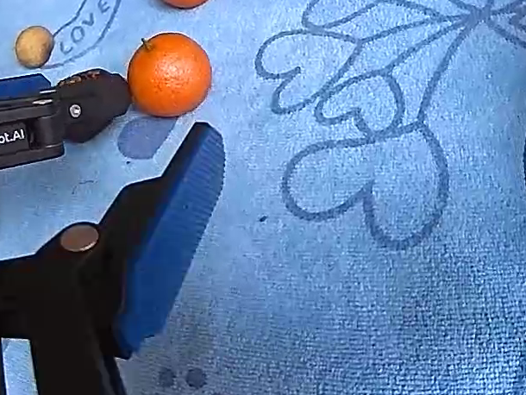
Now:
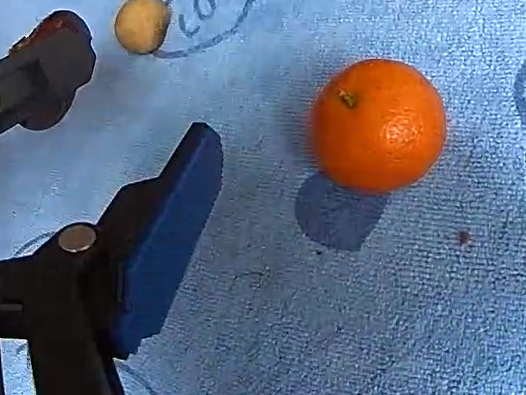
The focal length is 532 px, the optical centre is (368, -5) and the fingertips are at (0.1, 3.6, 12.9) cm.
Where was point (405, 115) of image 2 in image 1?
[181, 59]
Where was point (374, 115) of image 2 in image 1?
[157, 58]
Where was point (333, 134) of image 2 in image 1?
[136, 73]
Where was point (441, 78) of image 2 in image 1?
[214, 57]
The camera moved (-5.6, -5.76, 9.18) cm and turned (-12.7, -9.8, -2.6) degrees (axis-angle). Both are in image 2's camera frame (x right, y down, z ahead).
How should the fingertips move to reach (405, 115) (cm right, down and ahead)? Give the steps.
Match in image 1: (181, 59)
Lens distortion: small
Corrected for the turn = (181, 59) rotated by (12.7, 9.8, 2.6) degrees = (279, -66)
Parallax in y = -66 - 115 = -181 px
Pixels from centre = -66 - (-5) = -61 px
Depth = (focal length * move down - pixels from centre * move ahead) / parallax = (532 * (-5.76) - (-61) * 9.18) / (-181) = (-3064.32 - (-559.98)) / (-181) = -2504.34 / (-181) = 13.8 cm
Right of the camera = (x - centre x) * depth / focal length = (405 - 368) * 13.8 / 532 = 1.0 cm
Down from the camera = (y - centre y) * depth / focal length = (115 - (-5)) * 13.8 / 532 = 3.1 cm
Offset = (right, down, depth) - fingertips = (1.0, 3.1, 13.8) - (0.1, 3.6, 12.9) = (0.9, -0.5, 0.9) cm
Is that point where the fingertips would close? maybe
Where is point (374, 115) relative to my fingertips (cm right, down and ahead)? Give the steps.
Match in image 1: (157, 58)
Lens distortion: significant, but it mostly cancels in the depth
Corrected for the turn = (157, 58) rotated by (12.7, 9.8, 2.6) degrees = (257, -68)
Parallax in y = -68 - 115 = -183 px
Pixels from centre = -68 - (-5) = -63 px
Depth = (focal length * move down - pixels from centre * move ahead) / parallax = (532 * (-5.76) - (-63) * 9.18) / (-183) = (-3064.32 - (-578.34)) / (-183) = -2485.98 / (-183) = 13.6 cm
Right of the camera = (x - centre x) * depth / focal length = (374 - 368) * 13.6 / 532 = 0.2 cm
Down from the camera = (y - centre y) * depth / focal length = (115 - (-5)) * 13.6 / 532 = 3.1 cm
Offset = (right, down, depth) - fingertips = (0.2, 3.1, 13.6) - (0.1, 3.6, 12.9) = (0.1, -0.5, 0.7) cm
Is that point where the fingertips would close? maybe
